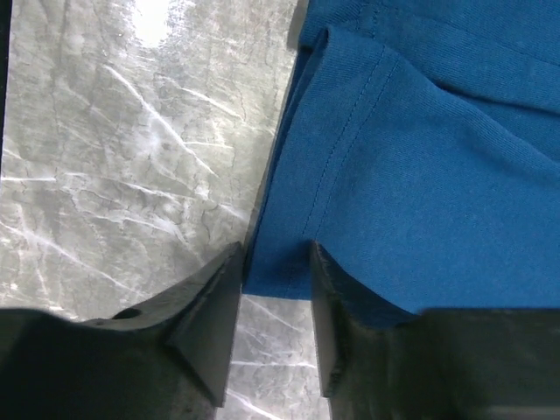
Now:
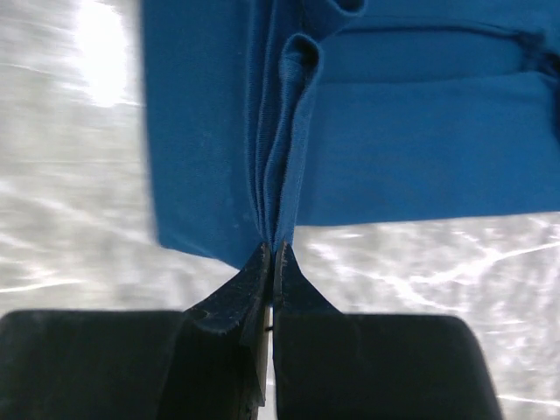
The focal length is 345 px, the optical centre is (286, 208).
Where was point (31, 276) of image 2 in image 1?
[269, 353]
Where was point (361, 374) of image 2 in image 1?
on the gripper
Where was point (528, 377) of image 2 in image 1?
out of view
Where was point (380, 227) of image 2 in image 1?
out of view
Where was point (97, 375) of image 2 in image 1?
on the gripper
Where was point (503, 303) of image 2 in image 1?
out of view
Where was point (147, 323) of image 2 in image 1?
on the gripper
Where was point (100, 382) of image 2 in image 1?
on the gripper
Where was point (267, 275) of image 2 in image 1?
on the gripper
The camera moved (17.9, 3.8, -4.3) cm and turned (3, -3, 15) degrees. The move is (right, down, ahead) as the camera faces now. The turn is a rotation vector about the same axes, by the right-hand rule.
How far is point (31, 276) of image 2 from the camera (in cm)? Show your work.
Match in image 1: (269, 353)
Lens distortion: small
Without the rotation = (269, 353) rotated by (-3, 3, -15) degrees = (328, 372)
Parallax in x = 328 - 31 = 297 px
Pixels from centre = 328 - 286 = 42 px
Depth = (focal length · move right - pixels from centre · move ahead) / parallax = (345 · 17.9 - 42 · (-4.3)) / 297 = (6175.5 - (-180.6)) / 297 = 6356.1 / 297 = 21.4 cm
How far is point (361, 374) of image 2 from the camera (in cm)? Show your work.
Match in image 1: it moves with the camera, so can't triangulate
Depth ≈ 3.0 cm
